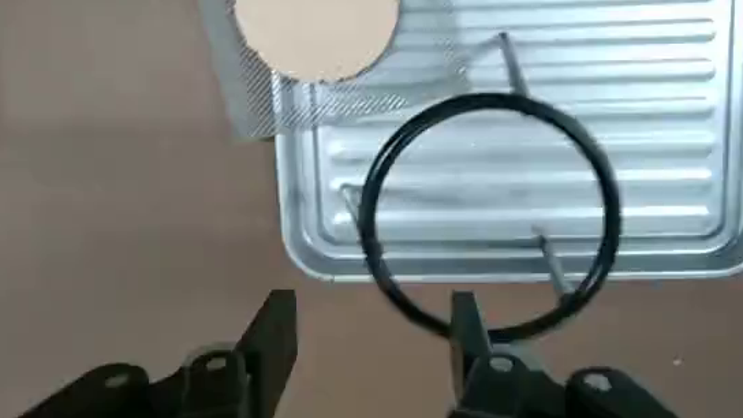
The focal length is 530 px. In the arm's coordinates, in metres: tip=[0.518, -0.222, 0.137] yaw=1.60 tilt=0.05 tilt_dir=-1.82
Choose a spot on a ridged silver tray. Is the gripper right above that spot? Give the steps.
Ridged silver tray: pixel (727, 82)
Spot straight below the gripper: (404, 207)
Offset right in the image: about 0.169 m
Offset up in the image: about 0.068 m
Image right, in the arm's axes = (cos(yaw), sin(yaw)) = (cos(1.60), sin(1.60)) = (-0.029, 1.000)
Image up, in the arm's axes = (-sin(yaw), cos(yaw)) = (-1.000, -0.029)
Move = offset right * image right + offset up * image up = 0.169 * (-0.029, 1.000) + 0.068 * (-1.000, -0.029) = (-0.073, 0.167) m
New position = tip + move = (0.518, -0.222) + (-0.073, 0.167) = (0.445, -0.055) m
Distance to move = sqrt((-0.073)^2 + 0.167^2) = 0.182 m
Lined up (within 0.02 m)? 0.182 >= 0.02, so no
